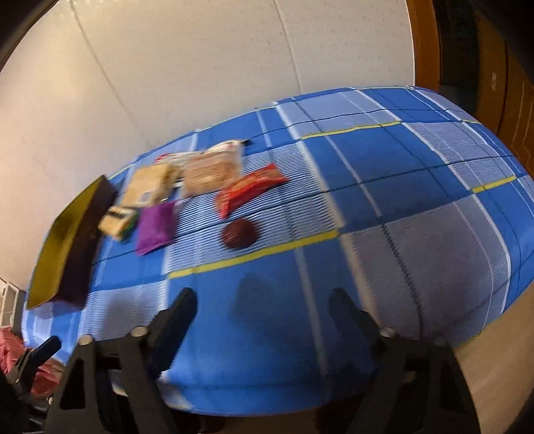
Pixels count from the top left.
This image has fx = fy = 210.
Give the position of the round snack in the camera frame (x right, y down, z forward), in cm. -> (-2.0, 0.1, 17.5)
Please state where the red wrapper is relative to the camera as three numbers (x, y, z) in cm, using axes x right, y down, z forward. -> (-1.3, -4.2, 20.9)
